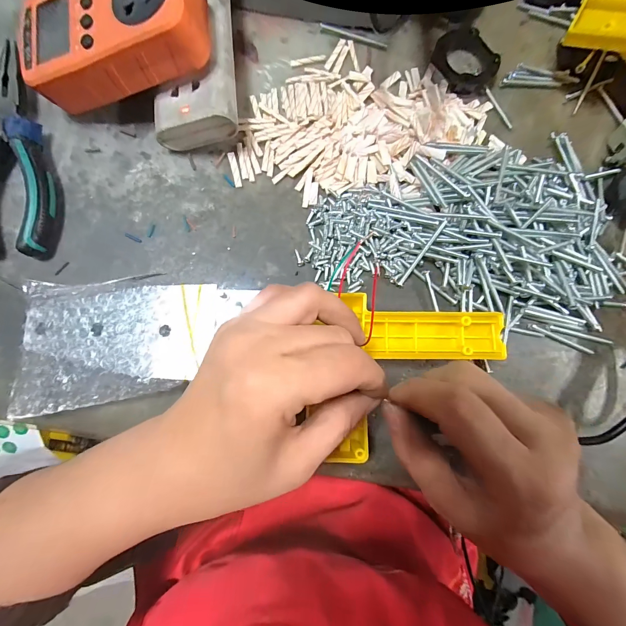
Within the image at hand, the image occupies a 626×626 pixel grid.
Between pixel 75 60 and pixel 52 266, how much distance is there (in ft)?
0.450

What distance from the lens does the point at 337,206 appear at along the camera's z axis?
246 mm

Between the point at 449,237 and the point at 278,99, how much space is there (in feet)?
0.604

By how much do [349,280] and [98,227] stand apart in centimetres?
19.9

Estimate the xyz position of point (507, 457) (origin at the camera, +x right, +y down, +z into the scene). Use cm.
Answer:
(7.8, 5.8, 11.9)

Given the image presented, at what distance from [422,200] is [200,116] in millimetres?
179

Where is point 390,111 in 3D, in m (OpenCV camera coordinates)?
(0.066, -0.170, 0.251)

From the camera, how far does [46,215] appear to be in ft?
0.708

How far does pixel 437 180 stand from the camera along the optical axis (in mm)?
247

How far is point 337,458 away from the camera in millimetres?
211

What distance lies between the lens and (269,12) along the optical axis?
0.264m

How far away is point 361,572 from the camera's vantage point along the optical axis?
19.6cm

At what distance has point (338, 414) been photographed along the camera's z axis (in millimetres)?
144

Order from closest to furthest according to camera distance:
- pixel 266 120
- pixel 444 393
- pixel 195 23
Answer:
pixel 444 393
pixel 195 23
pixel 266 120

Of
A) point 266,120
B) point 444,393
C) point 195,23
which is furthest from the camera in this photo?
point 266,120

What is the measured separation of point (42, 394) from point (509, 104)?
0.440m

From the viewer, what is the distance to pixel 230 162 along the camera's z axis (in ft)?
0.798

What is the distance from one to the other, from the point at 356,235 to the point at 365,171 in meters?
0.057

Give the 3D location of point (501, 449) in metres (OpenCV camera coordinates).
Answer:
(0.076, 0.055, 0.120)

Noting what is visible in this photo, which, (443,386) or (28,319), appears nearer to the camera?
(443,386)

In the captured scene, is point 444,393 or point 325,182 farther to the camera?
point 325,182

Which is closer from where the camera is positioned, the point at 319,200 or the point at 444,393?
the point at 444,393

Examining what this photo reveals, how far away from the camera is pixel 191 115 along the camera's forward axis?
210 mm
